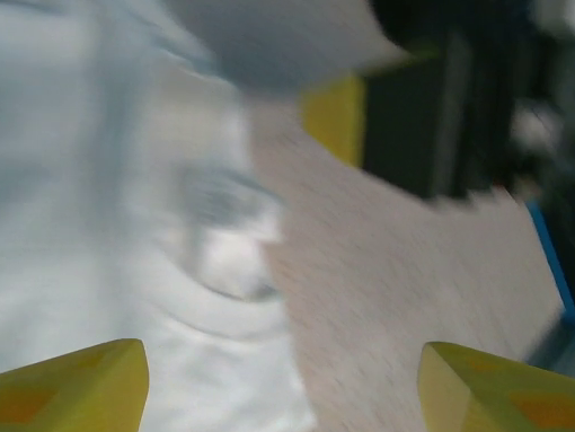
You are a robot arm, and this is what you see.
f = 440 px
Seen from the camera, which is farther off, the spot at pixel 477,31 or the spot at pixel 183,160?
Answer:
spot at pixel 477,31
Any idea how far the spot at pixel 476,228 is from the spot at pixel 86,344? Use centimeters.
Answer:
42.5
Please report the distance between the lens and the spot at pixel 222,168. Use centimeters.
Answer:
27.6
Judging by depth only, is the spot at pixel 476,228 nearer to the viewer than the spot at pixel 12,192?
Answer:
no
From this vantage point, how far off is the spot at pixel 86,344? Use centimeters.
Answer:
20.2
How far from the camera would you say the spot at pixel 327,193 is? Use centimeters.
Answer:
35.4
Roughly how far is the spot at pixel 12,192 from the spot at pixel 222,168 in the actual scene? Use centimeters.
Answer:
11.9
